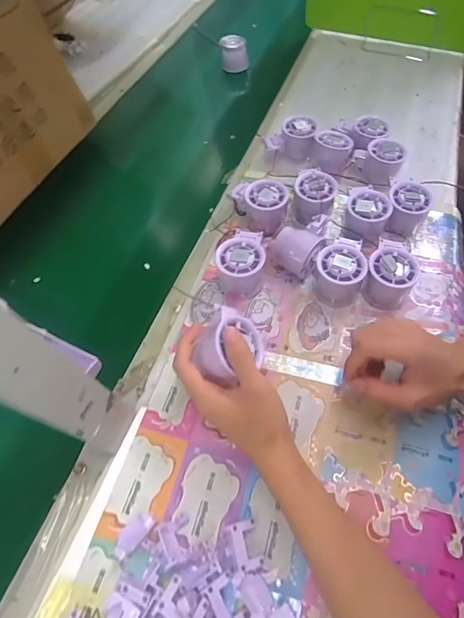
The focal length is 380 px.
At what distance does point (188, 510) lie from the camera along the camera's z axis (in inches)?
15.09

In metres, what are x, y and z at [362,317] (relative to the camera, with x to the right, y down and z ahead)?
(0.161, 0.009, 0.460)

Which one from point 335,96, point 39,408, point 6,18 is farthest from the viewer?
point 335,96

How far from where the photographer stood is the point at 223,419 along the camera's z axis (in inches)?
14.02

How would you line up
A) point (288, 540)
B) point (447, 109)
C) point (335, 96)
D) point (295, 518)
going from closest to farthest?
point (295, 518)
point (288, 540)
point (447, 109)
point (335, 96)

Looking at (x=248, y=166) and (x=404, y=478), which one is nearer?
(x=404, y=478)

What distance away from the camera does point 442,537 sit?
14.01 inches

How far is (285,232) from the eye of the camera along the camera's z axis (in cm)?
47.6

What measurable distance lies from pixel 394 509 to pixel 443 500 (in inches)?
1.92

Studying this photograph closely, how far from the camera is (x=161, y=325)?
492mm

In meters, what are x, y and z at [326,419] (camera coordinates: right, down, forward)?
(0.099, 0.112, 0.408)

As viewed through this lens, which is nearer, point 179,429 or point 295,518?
point 295,518

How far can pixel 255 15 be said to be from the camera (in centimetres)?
119.4

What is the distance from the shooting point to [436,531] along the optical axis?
1.172 feet

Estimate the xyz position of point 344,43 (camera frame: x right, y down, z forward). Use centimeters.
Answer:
(24.5, -58.0, 75.2)

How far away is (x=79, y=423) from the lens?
1.088ft

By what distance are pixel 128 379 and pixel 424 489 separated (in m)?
0.319

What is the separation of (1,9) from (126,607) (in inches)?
26.09

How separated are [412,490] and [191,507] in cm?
20.6

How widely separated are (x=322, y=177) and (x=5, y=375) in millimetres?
424

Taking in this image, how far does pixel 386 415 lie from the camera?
40.2 cm

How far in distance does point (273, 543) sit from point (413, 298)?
0.302 m
